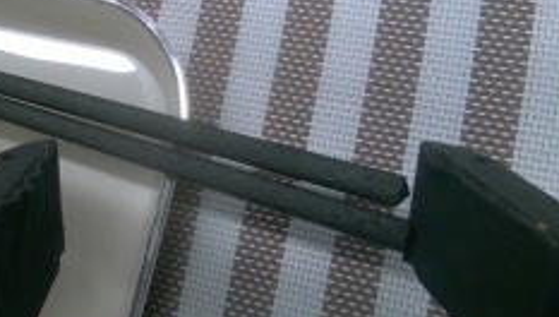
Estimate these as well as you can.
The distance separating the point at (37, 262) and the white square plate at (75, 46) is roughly 7.5 cm.
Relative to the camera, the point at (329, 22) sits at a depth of 13.5 cm.
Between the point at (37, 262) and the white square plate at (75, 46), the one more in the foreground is the point at (37, 262).
